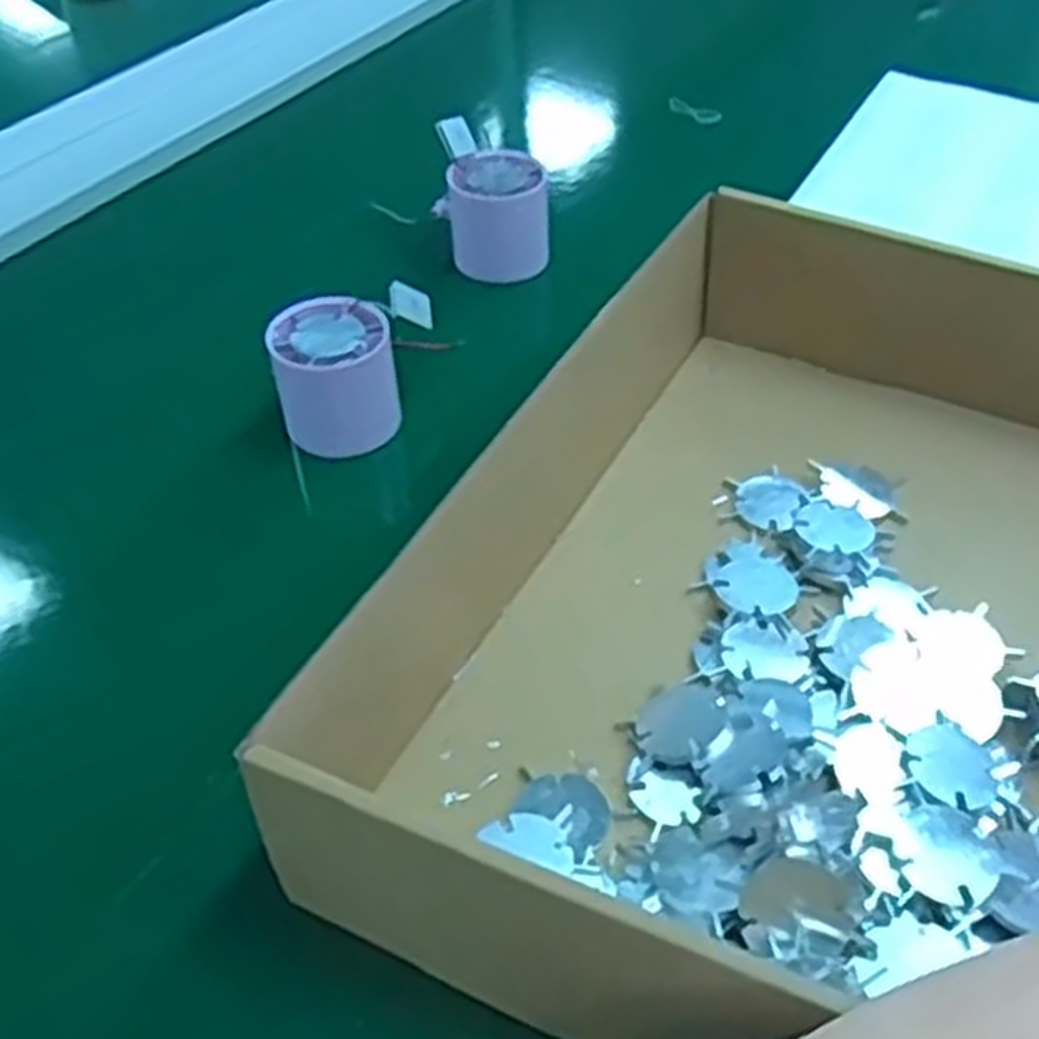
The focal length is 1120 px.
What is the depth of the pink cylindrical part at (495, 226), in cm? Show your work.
Endpoints: (495, 151), (495, 284)
True span ≈ 7.4 cm
Span in the image = 284 - 151 = 133 px
Depth = focal length × true span / span in the image = 1120 × 7.4 / 133 = 62.3 cm
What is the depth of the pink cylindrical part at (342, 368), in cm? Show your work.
Endpoints: (333, 296), (333, 459)
True span ≈ 7.5 cm
Span in the image = 459 - 296 = 163 px
Depth = focal length × true span / span in the image = 1120 × 7.5 / 163 = 51.5 cm
